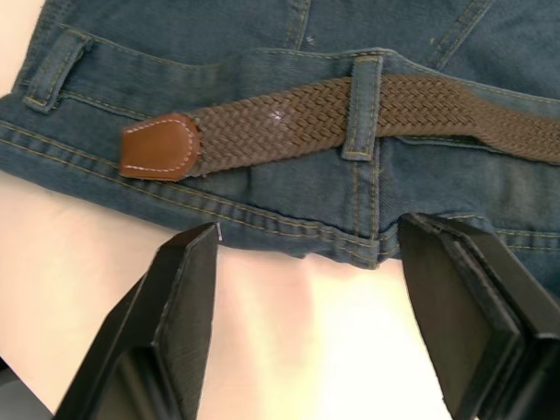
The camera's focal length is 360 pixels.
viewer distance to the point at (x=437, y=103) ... 15.4 cm
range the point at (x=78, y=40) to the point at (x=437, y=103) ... 15.6 cm
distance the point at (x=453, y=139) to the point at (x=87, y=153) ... 15.7 cm
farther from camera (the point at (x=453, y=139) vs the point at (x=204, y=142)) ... the point at (x=453, y=139)
